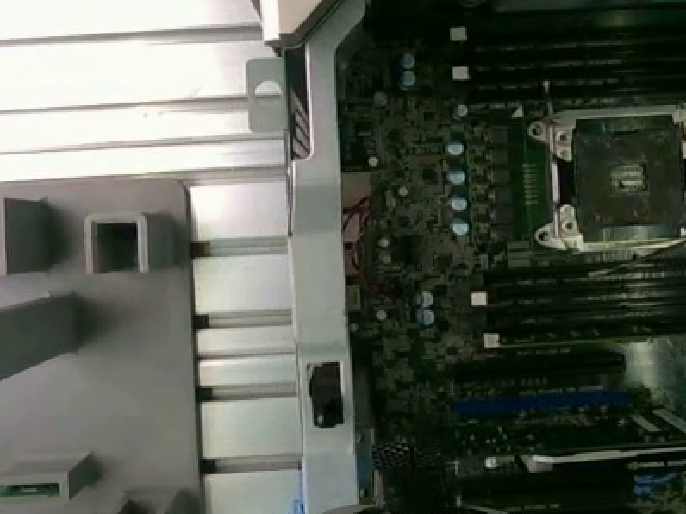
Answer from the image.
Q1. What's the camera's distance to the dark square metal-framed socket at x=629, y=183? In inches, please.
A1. roughly 13.9 in

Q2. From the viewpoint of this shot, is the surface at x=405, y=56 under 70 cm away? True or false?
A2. true

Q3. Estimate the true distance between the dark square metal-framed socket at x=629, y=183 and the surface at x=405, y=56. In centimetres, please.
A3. roughly 13.6 cm

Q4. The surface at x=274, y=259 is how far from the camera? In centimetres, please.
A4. roughly 38.2 cm

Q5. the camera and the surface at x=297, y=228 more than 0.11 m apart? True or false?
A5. true

